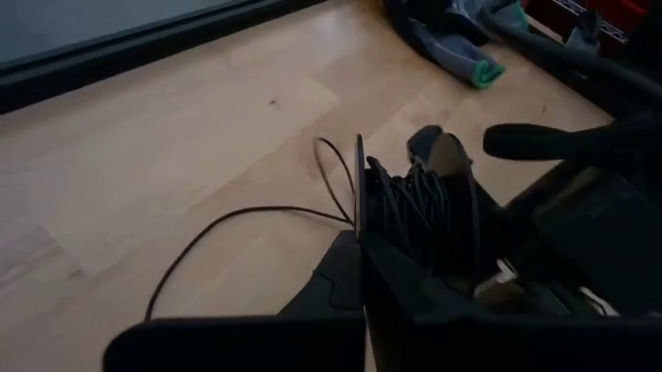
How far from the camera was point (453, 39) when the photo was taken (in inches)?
16.59

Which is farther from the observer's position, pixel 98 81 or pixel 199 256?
pixel 98 81

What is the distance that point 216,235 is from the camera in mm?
211

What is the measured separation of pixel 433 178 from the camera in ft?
0.437

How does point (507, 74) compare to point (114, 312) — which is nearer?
point (114, 312)

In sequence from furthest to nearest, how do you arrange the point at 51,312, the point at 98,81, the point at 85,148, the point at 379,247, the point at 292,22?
the point at 292,22 → the point at 98,81 → the point at 85,148 → the point at 51,312 → the point at 379,247

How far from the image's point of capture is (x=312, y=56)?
349 millimetres

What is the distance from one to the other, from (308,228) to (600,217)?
16.1 centimetres

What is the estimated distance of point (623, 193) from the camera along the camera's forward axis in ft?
0.408

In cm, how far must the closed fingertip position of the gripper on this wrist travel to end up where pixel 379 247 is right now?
1.8

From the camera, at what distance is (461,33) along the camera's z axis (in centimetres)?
43.2

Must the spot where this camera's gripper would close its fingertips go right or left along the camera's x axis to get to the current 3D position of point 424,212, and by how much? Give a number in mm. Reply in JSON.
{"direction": "right", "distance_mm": 24}

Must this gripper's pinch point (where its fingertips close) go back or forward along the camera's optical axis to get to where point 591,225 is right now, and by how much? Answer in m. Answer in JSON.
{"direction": "forward", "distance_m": 0.025}

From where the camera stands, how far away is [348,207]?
0.255m

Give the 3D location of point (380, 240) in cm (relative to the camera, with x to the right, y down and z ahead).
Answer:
(1.4, 1.5, 9.8)

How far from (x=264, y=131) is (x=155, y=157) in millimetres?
82

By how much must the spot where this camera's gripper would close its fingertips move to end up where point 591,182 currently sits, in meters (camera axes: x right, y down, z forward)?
(0.097, -0.022, 0.028)

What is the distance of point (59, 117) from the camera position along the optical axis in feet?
0.732

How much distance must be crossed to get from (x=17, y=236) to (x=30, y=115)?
89 mm

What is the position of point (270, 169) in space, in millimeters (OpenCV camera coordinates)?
(-47, -14, 251)

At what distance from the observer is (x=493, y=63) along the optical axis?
405 mm

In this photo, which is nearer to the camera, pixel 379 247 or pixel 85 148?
pixel 379 247

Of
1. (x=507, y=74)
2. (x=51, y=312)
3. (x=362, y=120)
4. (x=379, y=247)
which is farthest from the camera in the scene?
(x=507, y=74)

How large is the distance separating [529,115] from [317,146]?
30.2 cm

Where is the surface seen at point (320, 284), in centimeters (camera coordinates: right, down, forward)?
(-0.3, 2.0, 6.9)

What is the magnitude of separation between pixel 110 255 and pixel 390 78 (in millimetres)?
309

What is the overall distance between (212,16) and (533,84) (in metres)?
0.430
